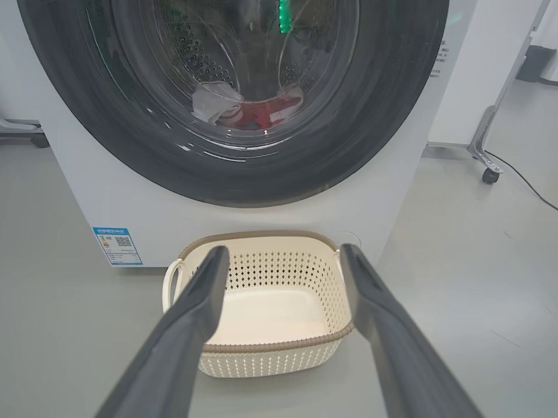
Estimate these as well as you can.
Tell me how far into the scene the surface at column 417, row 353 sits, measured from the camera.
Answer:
2.4 in.
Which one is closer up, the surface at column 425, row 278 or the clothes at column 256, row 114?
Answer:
The clothes at column 256, row 114.
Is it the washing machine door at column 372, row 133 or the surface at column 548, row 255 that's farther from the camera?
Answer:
The surface at column 548, row 255.
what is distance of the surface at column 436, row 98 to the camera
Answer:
14.6 in.
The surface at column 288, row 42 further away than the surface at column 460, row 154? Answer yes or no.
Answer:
No.
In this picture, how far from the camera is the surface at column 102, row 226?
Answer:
19.6 in.
